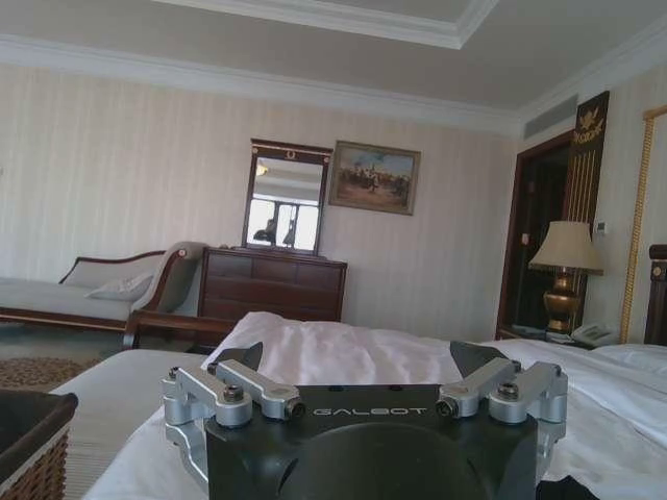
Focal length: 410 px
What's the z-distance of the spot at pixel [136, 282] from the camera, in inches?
118.2 inches

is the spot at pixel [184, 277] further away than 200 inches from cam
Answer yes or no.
no

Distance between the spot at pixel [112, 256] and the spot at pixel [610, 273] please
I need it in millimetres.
3824 millimetres

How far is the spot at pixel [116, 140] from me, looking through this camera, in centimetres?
358.8 centimetres

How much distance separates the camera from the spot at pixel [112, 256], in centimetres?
359.3 centimetres

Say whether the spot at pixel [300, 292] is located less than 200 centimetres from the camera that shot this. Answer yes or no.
no

